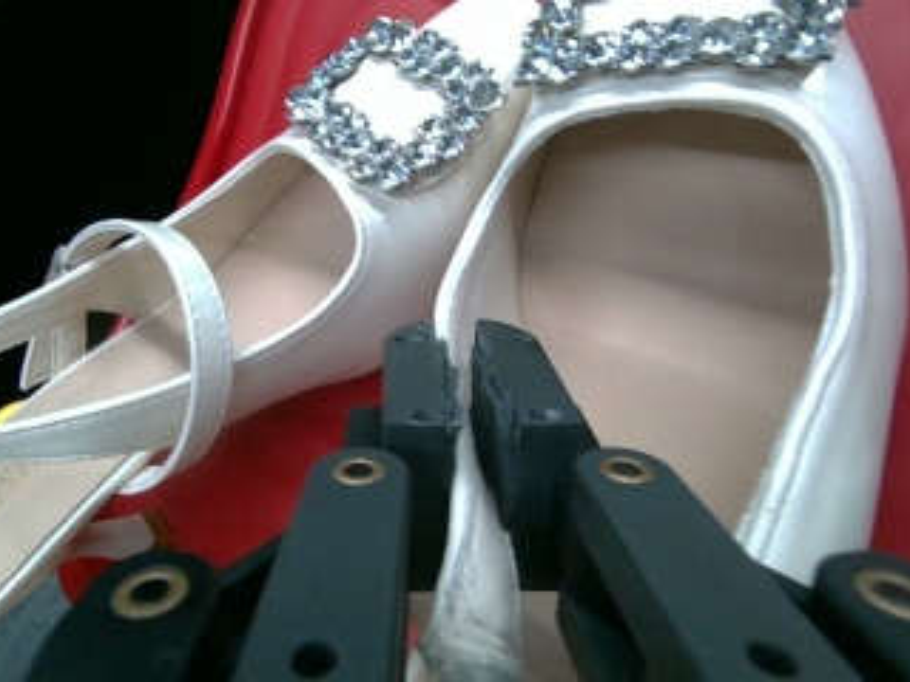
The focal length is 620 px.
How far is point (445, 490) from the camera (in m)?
0.081
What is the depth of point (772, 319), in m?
0.124
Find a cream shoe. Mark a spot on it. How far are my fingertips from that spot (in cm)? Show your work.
Where the fingertips would meet: at (453, 376), depth ≈ 11.2 cm
Cream shoe: at (302, 254), depth ≈ 18.1 cm
Ahead = object depth - fingertip depth = 18.1 - 11.2 = 6.9 cm
Right of the fingertips ≈ -3.9 cm
Down from the fingertips ≈ -3.2 cm
Total distance = √(ahead² + right² + down²) = √(6.9² + (-3.9)² + (-3.2)²) = 8.5 cm
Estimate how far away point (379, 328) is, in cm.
15.2
